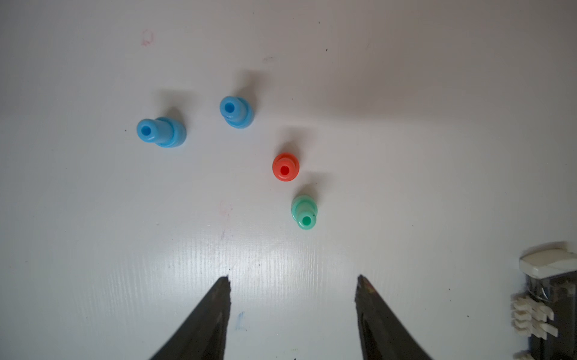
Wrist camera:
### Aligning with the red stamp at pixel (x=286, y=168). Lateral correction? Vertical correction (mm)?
left 8, up 15

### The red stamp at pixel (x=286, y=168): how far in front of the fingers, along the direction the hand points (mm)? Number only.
99

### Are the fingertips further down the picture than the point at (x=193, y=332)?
no

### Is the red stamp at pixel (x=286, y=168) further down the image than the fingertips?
no

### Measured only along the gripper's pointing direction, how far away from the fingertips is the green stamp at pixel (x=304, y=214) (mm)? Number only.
82

